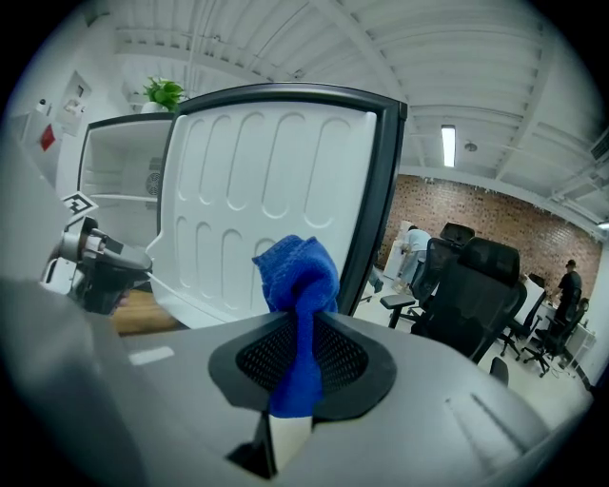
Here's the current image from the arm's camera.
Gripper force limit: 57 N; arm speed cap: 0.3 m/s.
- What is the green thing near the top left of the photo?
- a leafy plant
- So how far is the spot near x=266, y=190 from the spot at x=209, y=180 (cm)? Tell me briefly.
- They're about 10.5 cm apart.
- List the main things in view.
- blue cloth, open white fridge-like door, gripper, plant, office chairs, people, brick wall
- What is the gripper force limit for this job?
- 57 N
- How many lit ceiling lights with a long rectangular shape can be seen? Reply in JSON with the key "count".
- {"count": 1}
- Please tell me the depth of the spot at x=314, y=224 as seen from the camera. (Unit: cm) Tell me briefly.
- Roughly 17.3 cm from the viewpoint.
